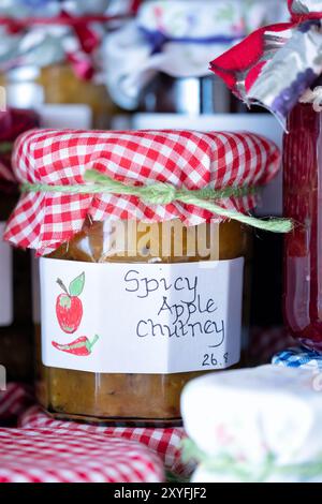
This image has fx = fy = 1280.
**Whats the length of the fabric topper with ribbon at x=136, y=181
Answer in cm.**
I'd say 9.1cm.

**How wide is the preserve jar at x=136, y=265, so I know how far to open the claw in cm?**
roughly 8.6cm

**Depth reading at the preserve jar at x=136, y=265 in cm?**
The depth is 45.5cm.

**I want to know how far the green twine bow at x=165, y=197 is from the camera. Answer in cm.**
Close to 44.2cm.

**What's the distance to the fabric topper with ribbon at x=136, y=181 from the camera position in cm?**
Maybe 44.9cm.

